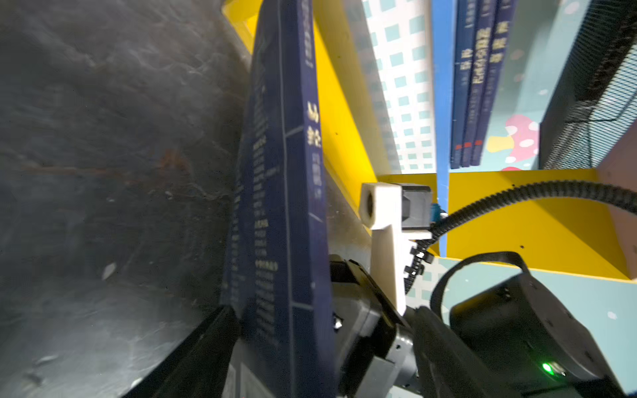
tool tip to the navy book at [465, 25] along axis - 9.5 cm
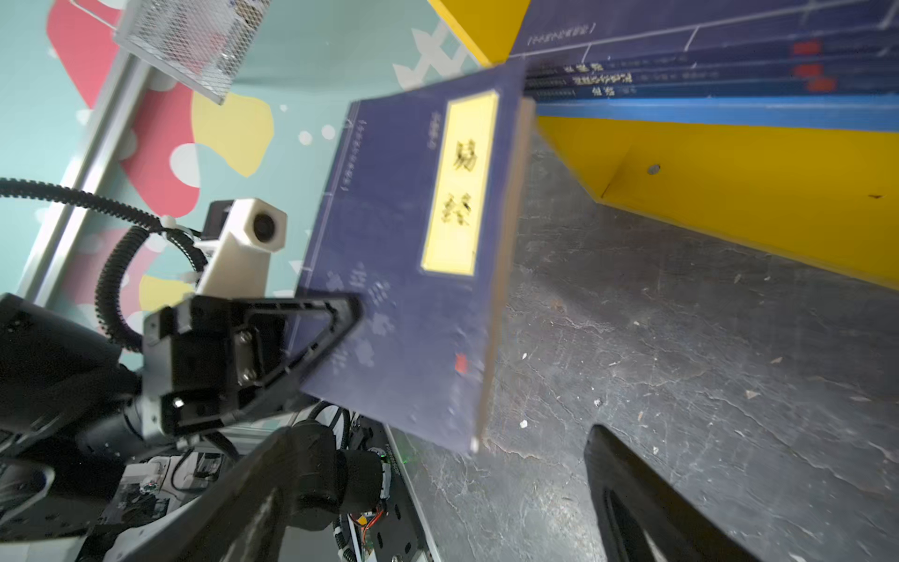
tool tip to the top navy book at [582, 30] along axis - 13.9 cm
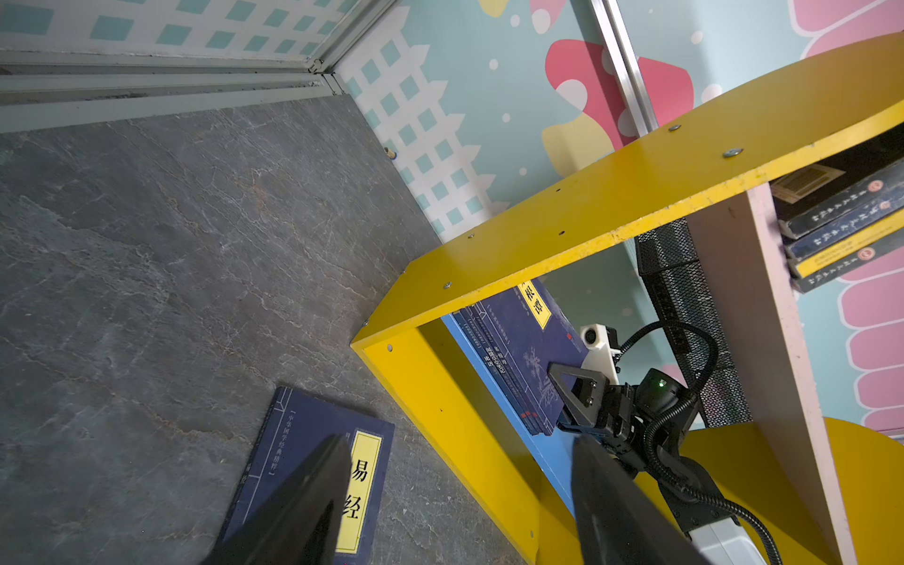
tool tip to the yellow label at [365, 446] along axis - 16.0 cm
